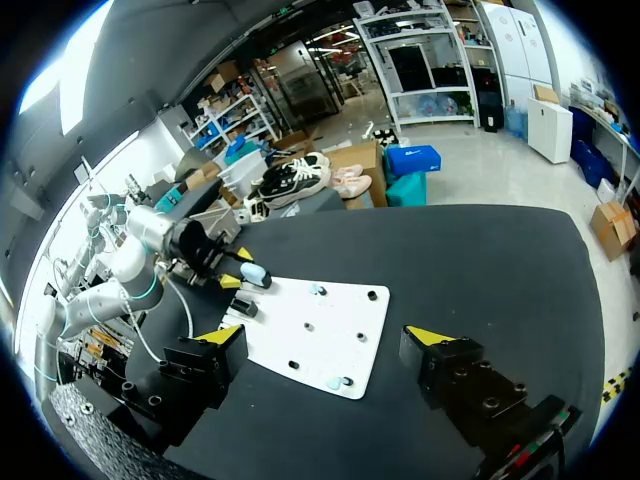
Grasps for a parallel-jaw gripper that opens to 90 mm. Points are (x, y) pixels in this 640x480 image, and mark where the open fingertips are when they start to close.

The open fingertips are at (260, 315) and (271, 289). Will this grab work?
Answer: No

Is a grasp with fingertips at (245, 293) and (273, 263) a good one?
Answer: Yes

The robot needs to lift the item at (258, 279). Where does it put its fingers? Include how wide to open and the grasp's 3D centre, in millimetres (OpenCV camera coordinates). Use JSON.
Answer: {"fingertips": [[249, 290], [268, 265]], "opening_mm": 59, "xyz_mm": [-120, 49, 372]}

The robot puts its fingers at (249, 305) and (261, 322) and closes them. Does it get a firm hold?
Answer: Yes

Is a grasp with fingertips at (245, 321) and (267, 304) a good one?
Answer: Yes

